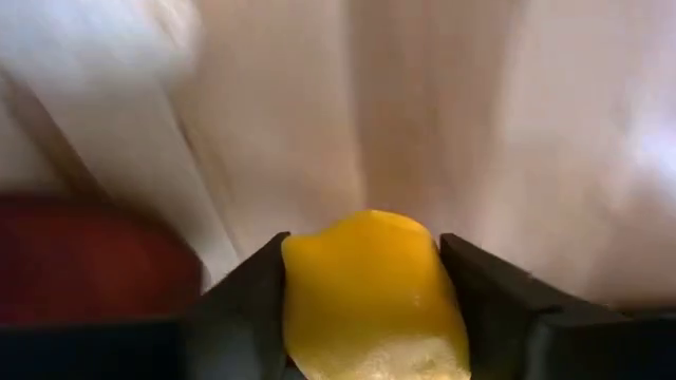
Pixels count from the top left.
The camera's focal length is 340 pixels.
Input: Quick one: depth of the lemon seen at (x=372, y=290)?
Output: 8 cm, roughly.
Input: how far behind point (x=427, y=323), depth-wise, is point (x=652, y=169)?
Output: Just about 5 cm.
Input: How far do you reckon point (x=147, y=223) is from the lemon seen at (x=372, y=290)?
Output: They're about 10 cm apart.
